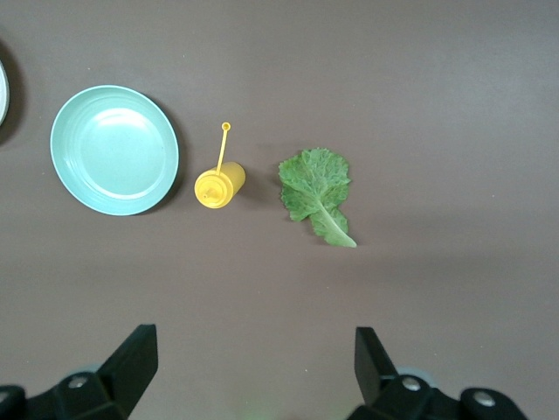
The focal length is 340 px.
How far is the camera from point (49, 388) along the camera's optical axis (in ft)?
2.097

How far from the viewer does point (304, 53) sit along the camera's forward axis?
1.674 ft

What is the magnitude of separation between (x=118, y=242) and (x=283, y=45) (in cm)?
42.1

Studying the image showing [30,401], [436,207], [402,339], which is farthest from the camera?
[402,339]

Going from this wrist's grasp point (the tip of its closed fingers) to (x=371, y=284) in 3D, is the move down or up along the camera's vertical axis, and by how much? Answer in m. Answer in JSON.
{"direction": "down", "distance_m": 0.068}

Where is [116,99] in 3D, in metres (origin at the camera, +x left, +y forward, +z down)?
(0.253, 0.514, -0.172)

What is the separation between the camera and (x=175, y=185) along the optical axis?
21.85 inches

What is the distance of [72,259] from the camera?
23.00 inches

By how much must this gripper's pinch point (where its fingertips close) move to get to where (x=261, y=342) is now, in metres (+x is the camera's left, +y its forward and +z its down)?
(0.026, 0.451, 0.179)

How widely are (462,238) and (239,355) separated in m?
0.445

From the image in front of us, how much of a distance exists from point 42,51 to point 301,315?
596mm

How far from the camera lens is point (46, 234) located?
0.575 meters

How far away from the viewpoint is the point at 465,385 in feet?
2.067

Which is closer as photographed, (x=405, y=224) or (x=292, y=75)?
(x=292, y=75)

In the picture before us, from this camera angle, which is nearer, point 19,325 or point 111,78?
point 111,78

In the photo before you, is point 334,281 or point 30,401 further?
point 334,281

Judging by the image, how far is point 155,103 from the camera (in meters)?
0.527

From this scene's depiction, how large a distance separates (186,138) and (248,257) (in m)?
0.221

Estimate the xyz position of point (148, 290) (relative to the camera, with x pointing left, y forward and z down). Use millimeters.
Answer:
(235, 595, 140)

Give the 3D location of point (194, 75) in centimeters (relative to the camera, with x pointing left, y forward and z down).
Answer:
(13.5, 51.8, -20.9)

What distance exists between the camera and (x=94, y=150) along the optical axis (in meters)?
0.537

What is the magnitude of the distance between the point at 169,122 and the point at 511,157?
543 mm

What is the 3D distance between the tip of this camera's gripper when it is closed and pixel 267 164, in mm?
406

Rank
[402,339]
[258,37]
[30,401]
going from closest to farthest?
[30,401] → [258,37] → [402,339]

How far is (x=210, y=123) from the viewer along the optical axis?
53.4 cm

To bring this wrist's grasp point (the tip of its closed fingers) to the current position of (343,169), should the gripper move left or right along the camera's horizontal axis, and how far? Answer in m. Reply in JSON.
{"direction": "right", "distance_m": 0.109}

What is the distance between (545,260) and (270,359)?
1.684ft
